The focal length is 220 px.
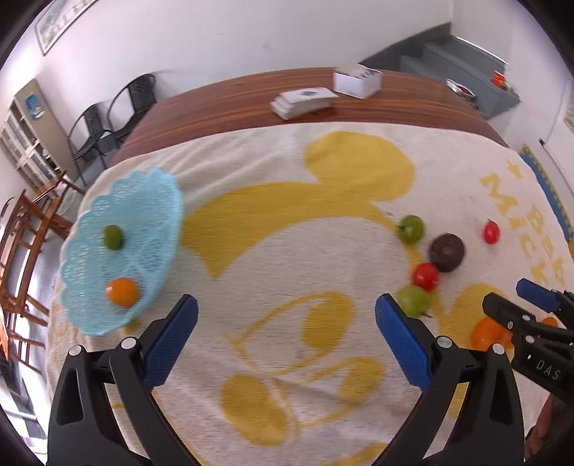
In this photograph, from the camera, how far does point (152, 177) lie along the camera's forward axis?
0.788 ft

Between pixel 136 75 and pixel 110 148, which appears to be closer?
pixel 136 75

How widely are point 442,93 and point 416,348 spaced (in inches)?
27.58

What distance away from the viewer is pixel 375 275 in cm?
19.2

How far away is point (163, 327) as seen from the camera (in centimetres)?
7.5

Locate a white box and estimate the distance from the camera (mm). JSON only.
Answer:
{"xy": [357, 82], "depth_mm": 355}

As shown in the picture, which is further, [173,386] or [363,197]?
[363,197]

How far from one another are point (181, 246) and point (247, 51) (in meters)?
1.80

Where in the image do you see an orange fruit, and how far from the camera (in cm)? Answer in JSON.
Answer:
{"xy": [122, 291], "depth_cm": 17.9}

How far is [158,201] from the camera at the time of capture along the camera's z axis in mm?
250

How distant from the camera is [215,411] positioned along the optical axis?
0.14 metres

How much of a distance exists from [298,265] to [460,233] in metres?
0.20

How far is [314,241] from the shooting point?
0.22 m

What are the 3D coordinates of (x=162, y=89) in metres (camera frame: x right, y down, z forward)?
(-1.119, -1.333, 1.458)

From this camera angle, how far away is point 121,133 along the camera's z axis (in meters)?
1.41

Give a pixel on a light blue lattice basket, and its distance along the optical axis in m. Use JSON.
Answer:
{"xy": [143, 200], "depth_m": 0.257}

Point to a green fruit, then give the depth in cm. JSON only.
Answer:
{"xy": [112, 236], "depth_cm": 22.6}

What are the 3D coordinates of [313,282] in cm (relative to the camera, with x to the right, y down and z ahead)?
(2.6, 4.4, 19.7)

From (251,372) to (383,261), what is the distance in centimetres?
15.8

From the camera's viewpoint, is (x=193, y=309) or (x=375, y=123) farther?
(x=375, y=123)

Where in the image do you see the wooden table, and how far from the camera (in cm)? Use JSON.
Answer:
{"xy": [233, 104], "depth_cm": 42.5}

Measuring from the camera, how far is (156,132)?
422 millimetres
